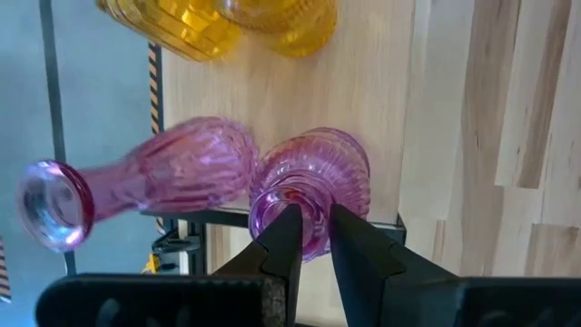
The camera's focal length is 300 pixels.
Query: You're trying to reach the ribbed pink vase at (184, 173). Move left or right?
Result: left
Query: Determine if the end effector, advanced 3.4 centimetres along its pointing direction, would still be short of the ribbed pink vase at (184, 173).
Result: Yes
